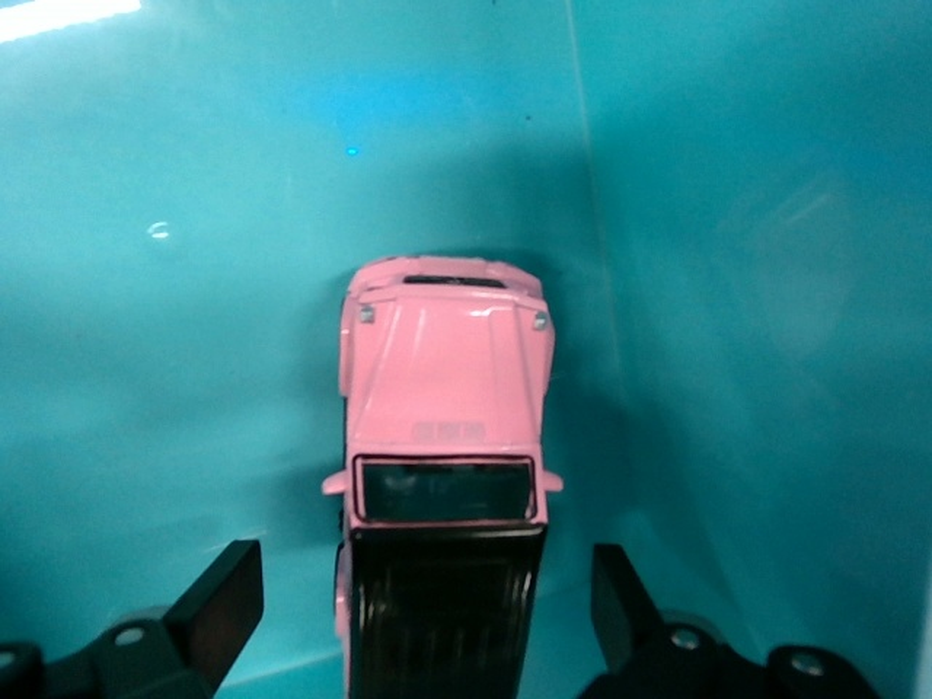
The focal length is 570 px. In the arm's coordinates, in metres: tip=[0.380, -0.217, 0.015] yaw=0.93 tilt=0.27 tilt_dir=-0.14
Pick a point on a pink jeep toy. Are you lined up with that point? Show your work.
Pink jeep toy: pixel (444, 484)
Spot straight below the gripper: (432, 556)
Offset right in the picture: about 0.002 m
Offset up in the picture: about 0.041 m
Picture right, in the arm's axes = (cos(yaw), sin(yaw)) = (cos(0.93), sin(0.93)) = (0.598, 0.802)
Picture up, in the arm's axes = (-sin(yaw), cos(yaw)) = (-0.802, 0.598)
Move = offset right * picture right + offset up * picture up = 0.002 * (0.598, 0.802) + 0.041 * (-0.802, 0.598) = (-0.032, 0.026) m
New position = tip + move = (0.380, -0.217) + (-0.032, 0.026) = (0.348, -0.191) m
Distance to move = sqrt((-0.032)^2 + 0.026^2) = 0.041 m
Lined up (within 0.02 m)? 0.041 >= 0.02, so no
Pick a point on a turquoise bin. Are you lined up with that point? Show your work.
Turquoise bin: pixel (707, 171)
Spot straight below the gripper: (432, 556)
Offset right in the picture: about 0.053 m
Offset up in the picture: about 0.108 m
Picture right, in the arm's axes = (cos(yaw), sin(yaw)) = (cos(0.93), sin(0.93)) = (0.598, 0.802)
Picture up, in the arm's axes = (-sin(yaw), cos(yaw)) = (-0.802, 0.598)
Move = offset right * picture right + offset up * picture up = 0.053 * (0.598, 0.802) + 0.108 * (-0.802, 0.598) = (-0.055, 0.107) m
New position = tip + move = (0.380, -0.217) + (-0.055, 0.107) = (0.325, -0.110) m
Distance to move = sqrt((-0.055)^2 + 0.107^2) = 0.120 m
Lined up (within 0.02 m)? 0.120 >= 0.02, so no
